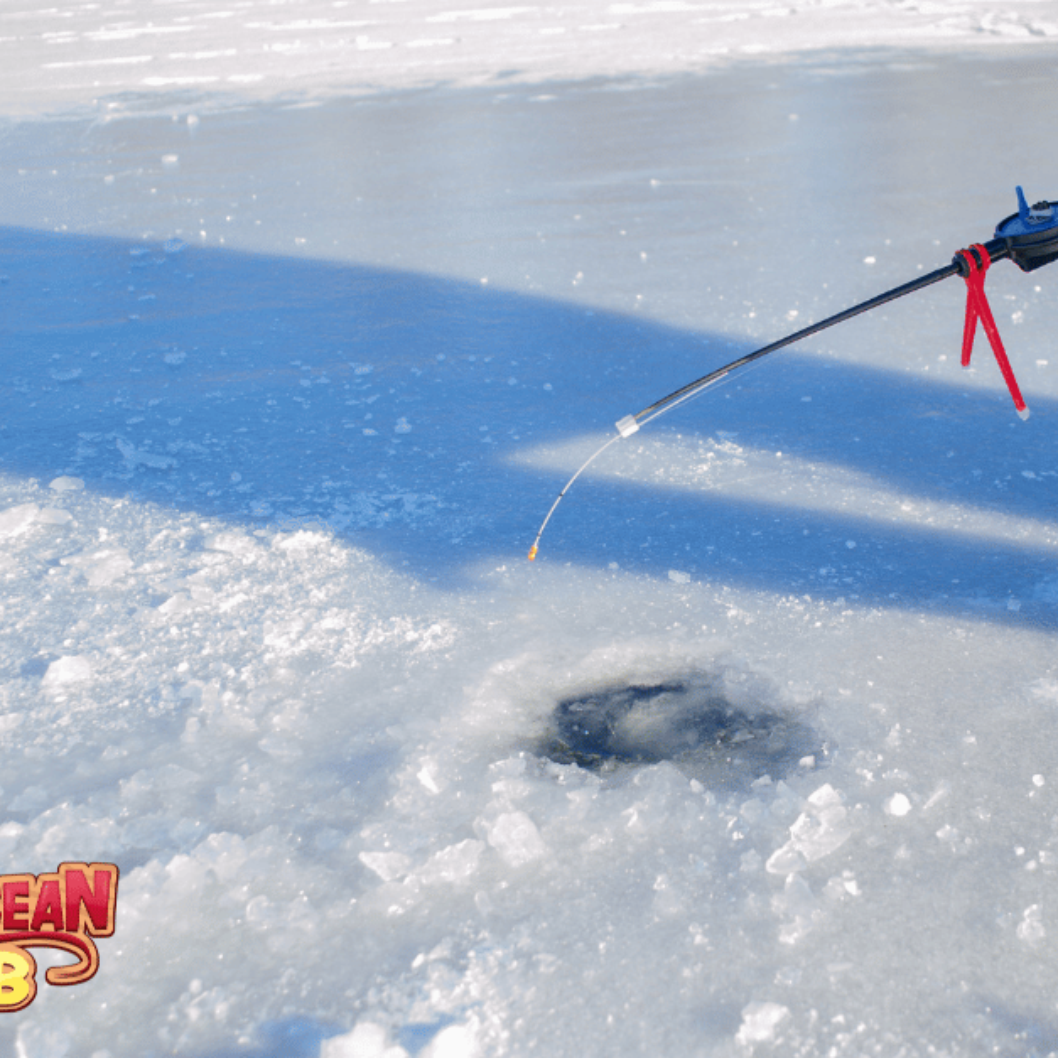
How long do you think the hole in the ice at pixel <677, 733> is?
roughly 18.2 cm
